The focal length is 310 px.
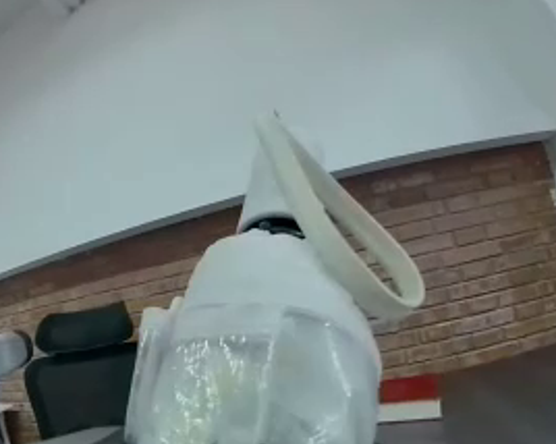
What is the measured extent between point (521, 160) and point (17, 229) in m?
2.18

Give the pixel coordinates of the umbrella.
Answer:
(239, 432)

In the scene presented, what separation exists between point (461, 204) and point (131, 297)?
1.34 metres

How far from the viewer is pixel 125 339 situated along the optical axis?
964 mm

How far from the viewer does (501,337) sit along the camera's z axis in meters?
0.97

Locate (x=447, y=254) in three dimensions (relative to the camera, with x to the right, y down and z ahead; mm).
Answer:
(600, 98, 1062)

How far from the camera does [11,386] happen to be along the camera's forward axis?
121.4 cm

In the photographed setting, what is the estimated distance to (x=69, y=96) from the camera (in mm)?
1299

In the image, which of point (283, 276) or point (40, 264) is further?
point (40, 264)

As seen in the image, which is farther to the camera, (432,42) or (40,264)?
(40,264)

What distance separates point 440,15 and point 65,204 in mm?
1692

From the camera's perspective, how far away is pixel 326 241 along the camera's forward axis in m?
0.10

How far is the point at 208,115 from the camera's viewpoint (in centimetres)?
114.9

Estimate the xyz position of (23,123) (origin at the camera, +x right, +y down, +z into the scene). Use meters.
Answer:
(-1.283, -0.567, 1.331)

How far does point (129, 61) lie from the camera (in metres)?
1.27

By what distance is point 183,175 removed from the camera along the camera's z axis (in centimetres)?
111.5

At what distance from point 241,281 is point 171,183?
1109mm

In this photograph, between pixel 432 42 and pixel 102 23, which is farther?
pixel 102 23
